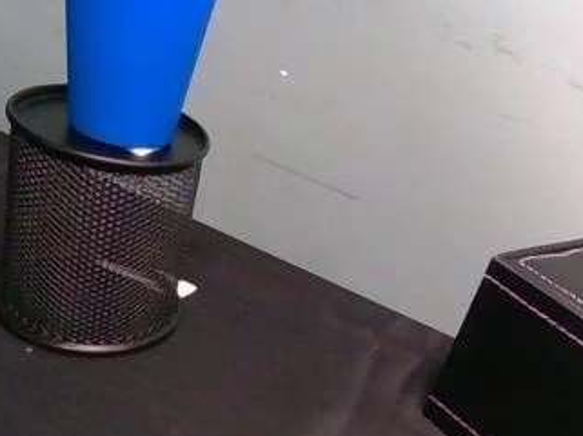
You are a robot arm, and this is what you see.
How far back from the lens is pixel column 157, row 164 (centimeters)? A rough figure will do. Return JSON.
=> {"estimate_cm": 30}
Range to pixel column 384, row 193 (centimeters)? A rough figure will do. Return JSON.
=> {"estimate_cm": 72}
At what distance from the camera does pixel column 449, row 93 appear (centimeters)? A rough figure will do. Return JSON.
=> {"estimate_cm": 66}
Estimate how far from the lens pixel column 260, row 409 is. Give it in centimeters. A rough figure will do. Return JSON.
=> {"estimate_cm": 33}
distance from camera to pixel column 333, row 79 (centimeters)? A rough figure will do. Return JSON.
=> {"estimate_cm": 71}
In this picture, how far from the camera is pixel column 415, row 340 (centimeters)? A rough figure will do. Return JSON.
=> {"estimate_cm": 42}
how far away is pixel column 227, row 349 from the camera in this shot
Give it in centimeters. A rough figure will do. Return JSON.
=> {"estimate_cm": 37}
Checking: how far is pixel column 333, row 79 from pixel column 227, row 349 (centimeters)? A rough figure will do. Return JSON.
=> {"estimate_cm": 40}
